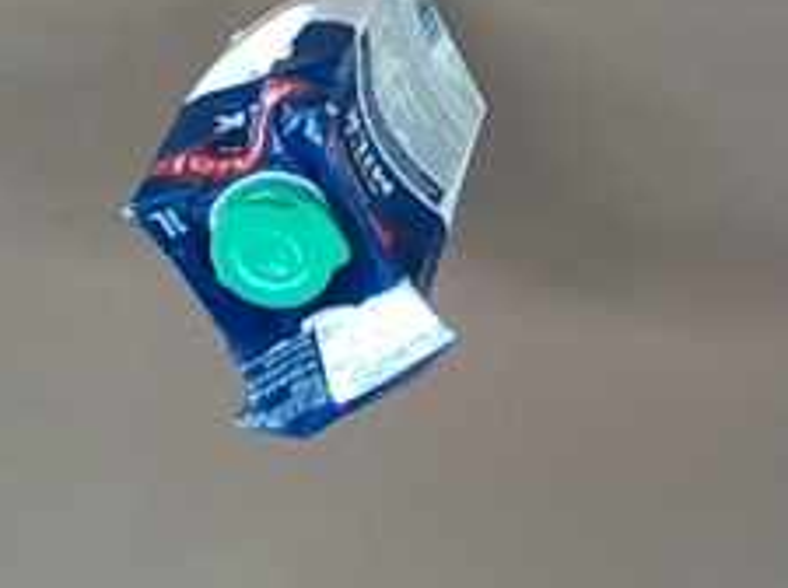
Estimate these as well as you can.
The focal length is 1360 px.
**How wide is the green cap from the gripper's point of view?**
The green cap: about 34 millimeters.

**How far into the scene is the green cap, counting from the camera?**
346 millimeters or so.

